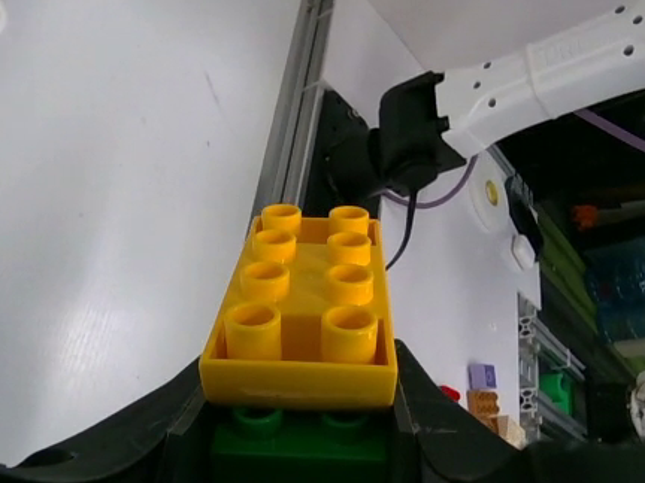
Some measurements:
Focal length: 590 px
Prompt: distance camera point (282, 216)
In inches, please. Answer in a sentence.
Response: The camera's distance to point (282, 216) comes out to 5.4 inches.

Prompt: Distance of point (494, 291) from the lens? In inches, please. Answer in a sentence.
Response: The distance between the lens and point (494, 291) is 34.8 inches.

Prompt: how far away is point (293, 442) from the camera in this shot
In inches, please. Answer in a sentence.
Response: From the lens, point (293, 442) is about 4.0 inches away.

Prompt: I'm wondering how far point (494, 291) is from point (282, 216). In inches, please. Answer in a sentence.
Response: The real-world distance between point (282, 216) and point (494, 291) is approximately 31.4 inches.

Prompt: How much distance separates the camera from point (297, 283)? In inches, please. Answer in a sentence.
Response: By my estimate, point (297, 283) is 4.4 inches from the camera.

